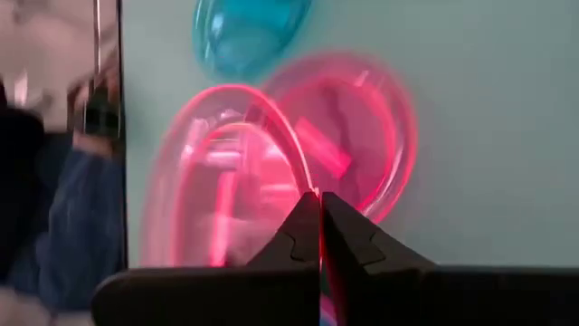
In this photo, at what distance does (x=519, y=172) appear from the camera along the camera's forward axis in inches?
7.18

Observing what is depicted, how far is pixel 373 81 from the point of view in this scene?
239 mm

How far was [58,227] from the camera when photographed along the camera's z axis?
0.546m

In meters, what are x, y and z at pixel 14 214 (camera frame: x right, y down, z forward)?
(-0.559, 0.104, 0.598)

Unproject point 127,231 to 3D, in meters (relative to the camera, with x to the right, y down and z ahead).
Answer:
(-0.218, 0.092, 0.397)

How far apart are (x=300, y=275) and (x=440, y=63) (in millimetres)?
228

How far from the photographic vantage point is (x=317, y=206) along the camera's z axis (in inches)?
3.59

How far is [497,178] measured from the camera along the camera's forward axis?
0.617 ft

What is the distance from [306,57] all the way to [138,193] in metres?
0.280

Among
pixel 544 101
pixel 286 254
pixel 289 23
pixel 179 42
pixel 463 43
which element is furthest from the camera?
pixel 179 42

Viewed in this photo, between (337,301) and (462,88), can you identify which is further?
(462,88)

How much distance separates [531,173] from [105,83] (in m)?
0.514

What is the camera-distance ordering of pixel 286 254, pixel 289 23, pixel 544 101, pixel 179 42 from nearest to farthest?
pixel 286 254, pixel 544 101, pixel 289 23, pixel 179 42

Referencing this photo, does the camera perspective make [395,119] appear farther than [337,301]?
Yes

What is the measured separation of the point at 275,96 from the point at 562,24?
0.212 meters

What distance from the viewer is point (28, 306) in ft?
1.823

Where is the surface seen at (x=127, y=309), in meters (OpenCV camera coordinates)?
(-0.020, 0.018, 0.036)

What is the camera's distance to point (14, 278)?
1.911ft

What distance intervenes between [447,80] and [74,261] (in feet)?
2.081

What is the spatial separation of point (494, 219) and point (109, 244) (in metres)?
0.581

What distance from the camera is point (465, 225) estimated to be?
0.635 ft

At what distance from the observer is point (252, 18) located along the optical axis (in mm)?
315
